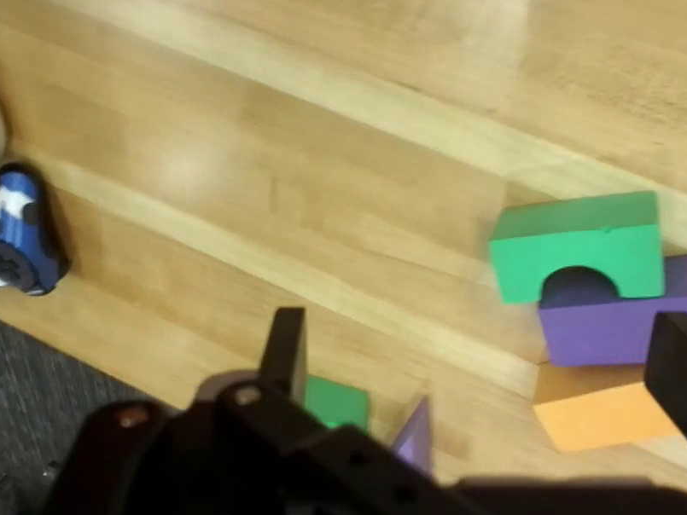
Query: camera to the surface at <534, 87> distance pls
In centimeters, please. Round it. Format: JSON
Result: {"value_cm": 29}
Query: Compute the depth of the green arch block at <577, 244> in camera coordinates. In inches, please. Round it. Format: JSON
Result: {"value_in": 11}
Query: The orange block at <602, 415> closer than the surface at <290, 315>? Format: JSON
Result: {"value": false}
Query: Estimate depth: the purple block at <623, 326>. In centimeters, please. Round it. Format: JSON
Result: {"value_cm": 29}
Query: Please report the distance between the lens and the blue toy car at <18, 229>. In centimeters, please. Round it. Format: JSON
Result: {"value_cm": 43}
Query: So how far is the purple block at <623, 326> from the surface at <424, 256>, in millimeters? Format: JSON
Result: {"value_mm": 116}
